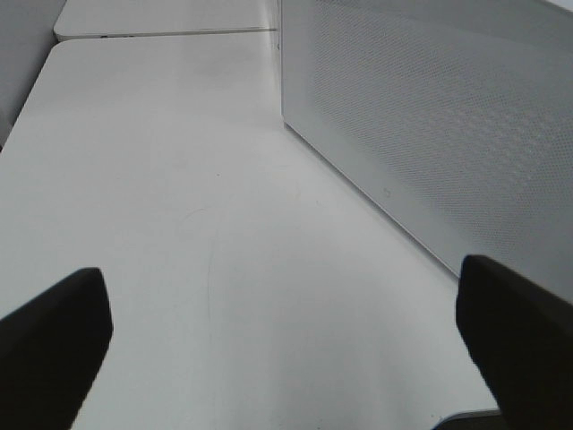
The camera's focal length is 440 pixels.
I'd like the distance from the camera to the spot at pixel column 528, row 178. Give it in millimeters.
286 mm from the camera.
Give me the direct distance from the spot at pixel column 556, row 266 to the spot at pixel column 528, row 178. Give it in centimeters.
They're about 6.4 cm apart.
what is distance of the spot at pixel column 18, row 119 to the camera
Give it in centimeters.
Maybe 55.9 cm.
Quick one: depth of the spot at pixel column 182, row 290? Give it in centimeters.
About 39.8 cm from the camera.
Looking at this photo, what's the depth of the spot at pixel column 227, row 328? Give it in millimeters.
About 374 mm from the camera.
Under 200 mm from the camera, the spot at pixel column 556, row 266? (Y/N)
N
